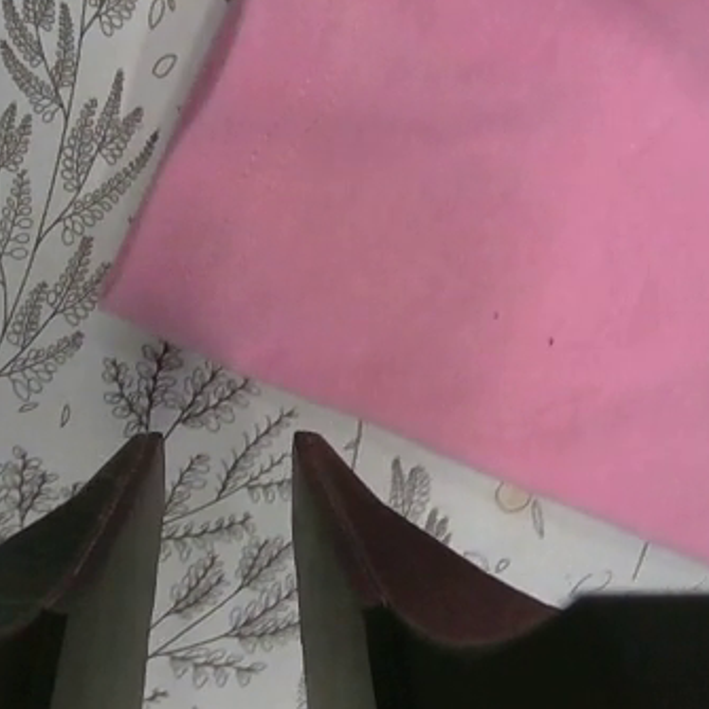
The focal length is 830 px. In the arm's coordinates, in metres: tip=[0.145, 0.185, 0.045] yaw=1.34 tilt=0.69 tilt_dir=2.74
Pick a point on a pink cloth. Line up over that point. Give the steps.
Pink cloth: pixel (536, 187)
Where the gripper would land: (205, 403)
Offset right in the picture: about 0.069 m
Offset up in the picture: about 0.046 m
Picture right, in the arm's axes = (cos(yaw), sin(yaw)) = (cos(1.34), sin(1.34)) = (0.229, 0.973)
Picture up, in the arm's axes = (-sin(yaw), cos(yaw)) = (-0.973, 0.229)
Move = offset right * picture right + offset up * picture up = 0.069 * (0.229, 0.973) + 0.046 * (-0.973, 0.229) = (-0.029, 0.078) m
Target = tip + move = (0.145, 0.185) + (-0.029, 0.078) = (0.116, 0.263) m
Length of the move = sqrt((-0.029)^2 + 0.078^2) = 0.083 m
Lined up before the move (within 0.02 m)? 0.083 >= 0.02, so no
